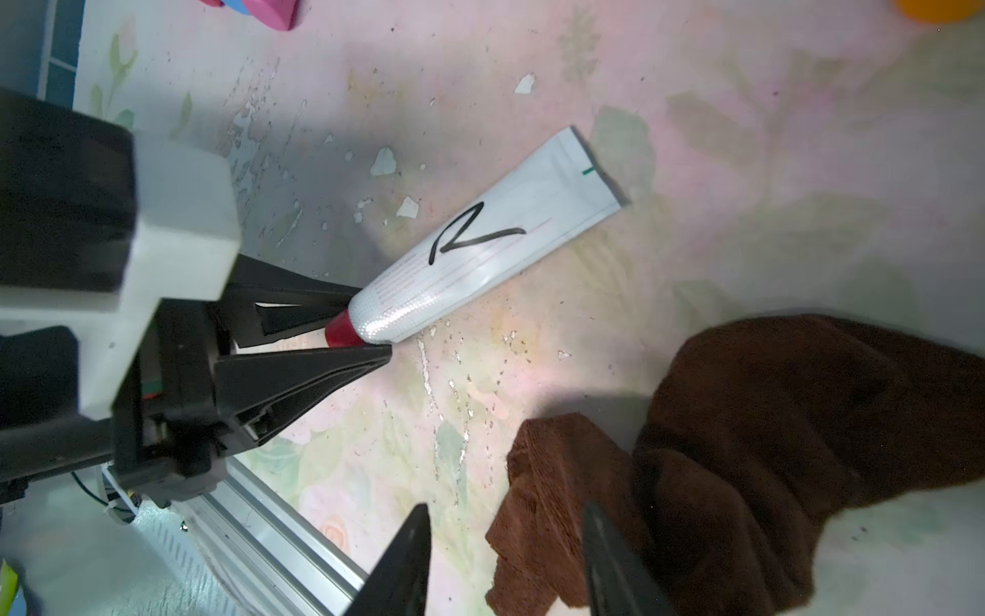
1. How wide should I open the fingers to get around the toothpaste tube (mm)? Just the number.
42
2. How long is the toothpaste tube, as best you can tell (mm)? Just the number.
172
3. I'm trying to figure out if the toothpaste tube or the brown terry cloth at [566, 465] is closer to the camera. Which?
brown terry cloth
4. distance from the brown terry cloth at [566, 465] to the toothpaste tube at [552, 197] (mm)? Just the number.
120
